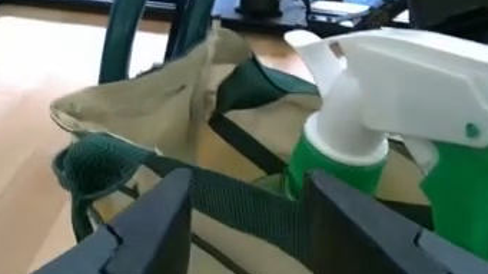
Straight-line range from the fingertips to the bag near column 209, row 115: 11.7 cm.
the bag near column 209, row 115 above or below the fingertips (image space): Above.
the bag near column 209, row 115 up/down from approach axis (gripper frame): Down 2.5 cm.
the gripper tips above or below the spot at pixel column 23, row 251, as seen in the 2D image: Above.
